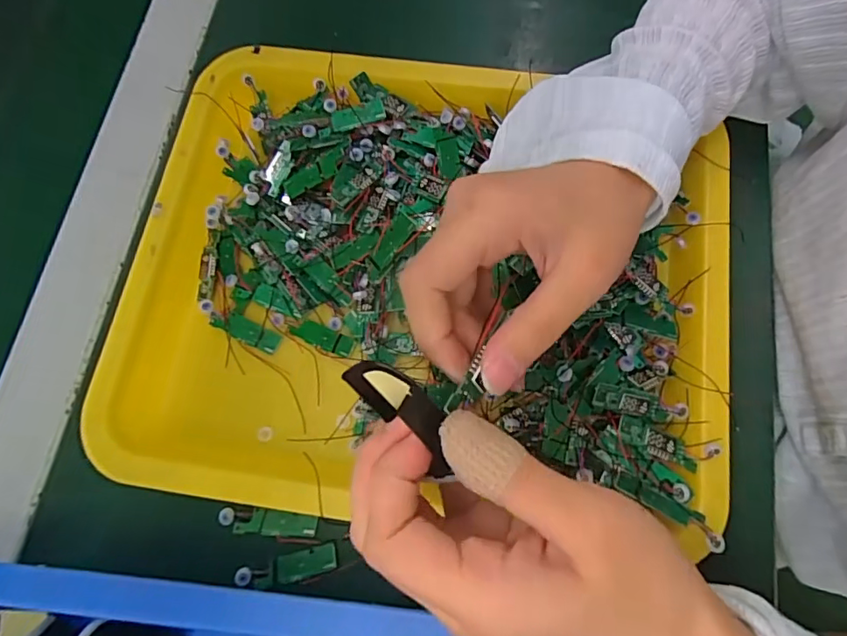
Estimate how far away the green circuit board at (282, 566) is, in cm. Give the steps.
Edge pixels: (234, 585), (337, 554)
Real span ≈ 5.7 cm
Span in the image = √((337 - 234)² + (585 - 554)²) = 108 px
Focal length ≈ 510 px
Distance from the camera = focal length · real span / span in the image = 510 · 5.7 / 108 = 26.9 cm
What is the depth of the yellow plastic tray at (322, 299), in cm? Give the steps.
Edge pixels: (84, 397), (729, 397)
Real span ≈ 37.3 cm
Span in the image = 729 - 84 = 645 px
Distance from the camera = focal length · real span / span in the image = 510 · 37.3 / 645 = 29.5 cm
